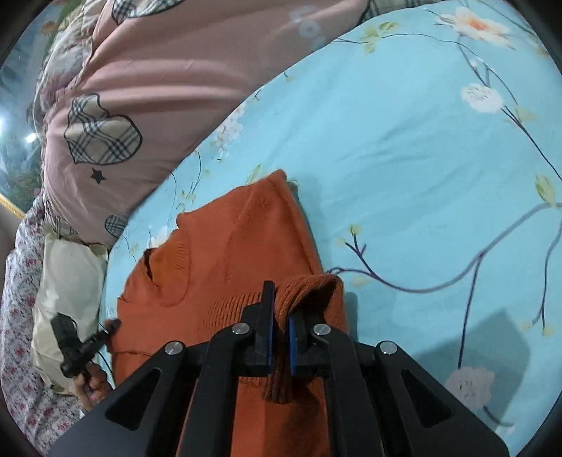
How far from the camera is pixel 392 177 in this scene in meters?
0.115

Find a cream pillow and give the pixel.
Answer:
(67, 281)

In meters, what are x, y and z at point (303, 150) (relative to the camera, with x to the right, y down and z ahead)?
(0.021, -0.068, 0.171)

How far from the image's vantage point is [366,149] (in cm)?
13.2

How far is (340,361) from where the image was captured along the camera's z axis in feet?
0.192

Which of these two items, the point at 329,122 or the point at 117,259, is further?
the point at 117,259

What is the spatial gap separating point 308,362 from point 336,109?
0.603 ft

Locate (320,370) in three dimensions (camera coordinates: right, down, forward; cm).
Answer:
(1.4, 4.9, 6.3)

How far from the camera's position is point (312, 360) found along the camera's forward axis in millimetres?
65

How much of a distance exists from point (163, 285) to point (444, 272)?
309mm

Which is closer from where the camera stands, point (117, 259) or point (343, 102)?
point (343, 102)

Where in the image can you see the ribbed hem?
(306, 285)

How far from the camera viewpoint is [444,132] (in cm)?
9.5

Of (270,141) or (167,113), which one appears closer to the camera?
(270,141)

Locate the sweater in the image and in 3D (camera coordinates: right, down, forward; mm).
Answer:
(228, 253), at (-40, 18, 170)

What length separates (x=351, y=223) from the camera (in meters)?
0.126

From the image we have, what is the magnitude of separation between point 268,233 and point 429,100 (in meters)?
0.154

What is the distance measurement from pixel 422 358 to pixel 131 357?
1.309ft

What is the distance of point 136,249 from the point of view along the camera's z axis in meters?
0.396

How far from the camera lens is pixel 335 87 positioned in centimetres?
17.0

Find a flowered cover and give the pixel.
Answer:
[18,316]
